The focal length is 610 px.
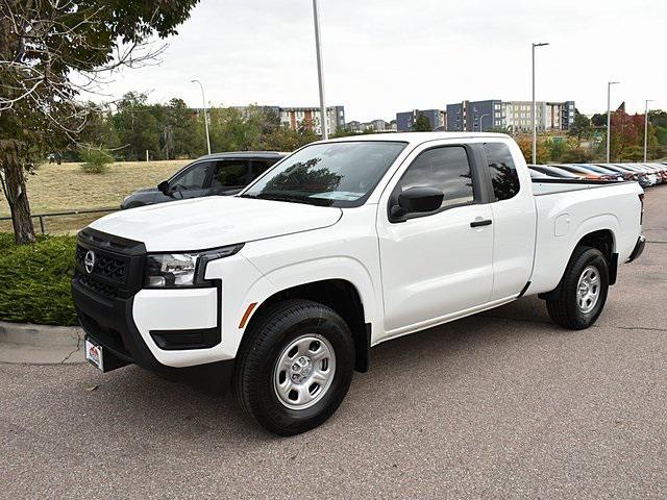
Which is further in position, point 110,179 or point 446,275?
point 110,179

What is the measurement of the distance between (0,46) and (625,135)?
74.2 m

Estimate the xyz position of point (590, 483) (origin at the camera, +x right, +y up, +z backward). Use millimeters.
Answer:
(1312, -1195, -3094)

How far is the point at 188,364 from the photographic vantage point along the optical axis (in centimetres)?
329

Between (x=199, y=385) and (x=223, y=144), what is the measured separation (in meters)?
78.1

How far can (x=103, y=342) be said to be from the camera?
365cm

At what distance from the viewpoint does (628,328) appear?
573cm

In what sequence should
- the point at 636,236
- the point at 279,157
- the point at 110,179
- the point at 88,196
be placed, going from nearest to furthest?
the point at 636,236, the point at 279,157, the point at 88,196, the point at 110,179

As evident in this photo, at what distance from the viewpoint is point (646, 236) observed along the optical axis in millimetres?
12414

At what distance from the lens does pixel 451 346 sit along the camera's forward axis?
5305mm

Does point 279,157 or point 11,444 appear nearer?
point 11,444

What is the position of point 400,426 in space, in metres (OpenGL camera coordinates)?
(0.42, -1.10, -3.78)

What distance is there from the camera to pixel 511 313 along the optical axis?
251 inches

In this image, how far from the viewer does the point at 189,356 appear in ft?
10.7

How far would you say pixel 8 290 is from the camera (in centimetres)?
589

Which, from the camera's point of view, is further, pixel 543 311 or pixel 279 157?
pixel 279 157

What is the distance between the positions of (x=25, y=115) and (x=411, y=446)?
5822mm

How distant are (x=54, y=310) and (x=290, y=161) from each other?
2556 mm

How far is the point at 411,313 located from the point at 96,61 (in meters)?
6.66

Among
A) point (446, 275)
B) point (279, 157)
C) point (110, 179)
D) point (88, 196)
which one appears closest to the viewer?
point (446, 275)

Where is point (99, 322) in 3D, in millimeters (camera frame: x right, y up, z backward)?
(-1369, -424, -3545)

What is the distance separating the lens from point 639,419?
3.80 meters

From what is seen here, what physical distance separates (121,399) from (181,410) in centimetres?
51
